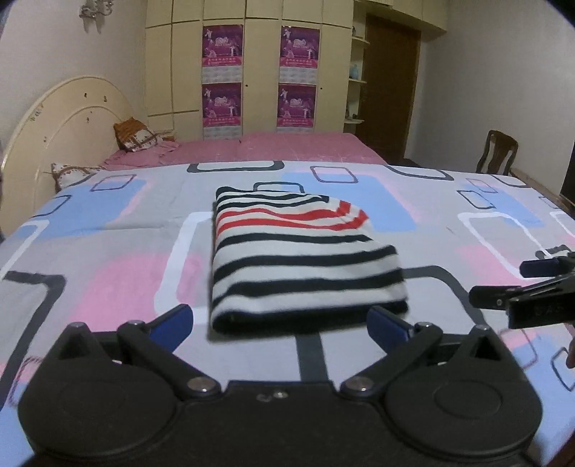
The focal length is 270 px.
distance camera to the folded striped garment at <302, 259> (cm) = 29
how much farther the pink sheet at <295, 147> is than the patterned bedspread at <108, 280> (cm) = 139
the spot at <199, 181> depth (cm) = 57
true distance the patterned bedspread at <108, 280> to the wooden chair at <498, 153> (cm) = 291
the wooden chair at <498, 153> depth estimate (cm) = 184
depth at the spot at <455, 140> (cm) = 245
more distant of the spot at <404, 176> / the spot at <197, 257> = spot at <404, 176>
